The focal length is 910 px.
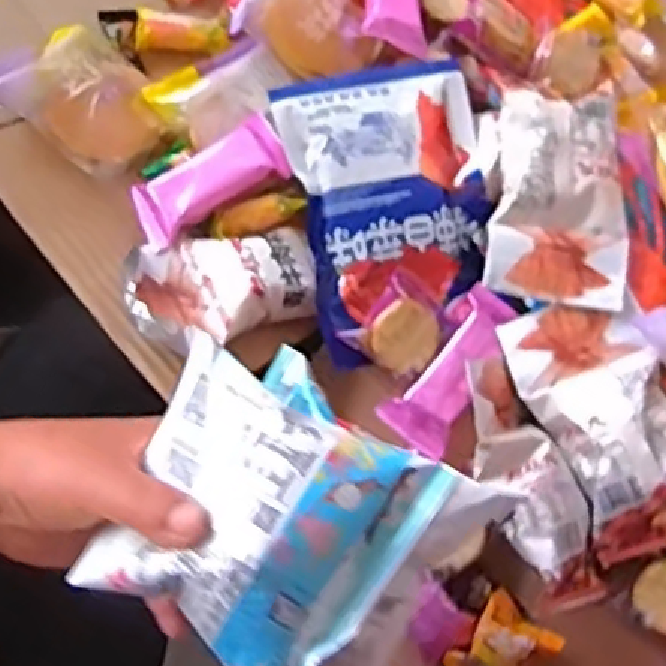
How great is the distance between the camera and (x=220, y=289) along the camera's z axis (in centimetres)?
51.0

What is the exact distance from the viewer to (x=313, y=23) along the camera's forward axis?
1.814 ft

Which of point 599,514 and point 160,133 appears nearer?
point 599,514

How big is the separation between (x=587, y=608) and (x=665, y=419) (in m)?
0.12

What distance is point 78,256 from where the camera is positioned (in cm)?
53.2

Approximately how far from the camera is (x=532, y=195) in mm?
504

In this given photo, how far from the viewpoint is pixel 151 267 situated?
519 mm

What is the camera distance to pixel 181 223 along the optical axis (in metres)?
0.52

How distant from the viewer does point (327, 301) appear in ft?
1.73

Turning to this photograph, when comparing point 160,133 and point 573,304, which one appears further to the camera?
point 160,133

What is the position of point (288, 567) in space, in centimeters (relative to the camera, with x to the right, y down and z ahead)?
(-1.7, 8.7, 33.4)

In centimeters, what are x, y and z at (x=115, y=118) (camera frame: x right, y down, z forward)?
(-13.0, -12.8, 54.3)

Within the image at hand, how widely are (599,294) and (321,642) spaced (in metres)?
0.26

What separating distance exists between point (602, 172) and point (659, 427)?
143mm

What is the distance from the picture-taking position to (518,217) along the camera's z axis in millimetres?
508

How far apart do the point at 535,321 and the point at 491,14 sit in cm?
19.3

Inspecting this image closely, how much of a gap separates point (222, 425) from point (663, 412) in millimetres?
243

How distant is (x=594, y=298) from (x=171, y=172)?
0.25 meters

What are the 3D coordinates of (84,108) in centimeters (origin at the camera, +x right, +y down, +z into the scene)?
(-14.7, -13.3, 53.5)

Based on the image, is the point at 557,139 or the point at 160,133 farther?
the point at 160,133

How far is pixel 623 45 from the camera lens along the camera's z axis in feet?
1.96
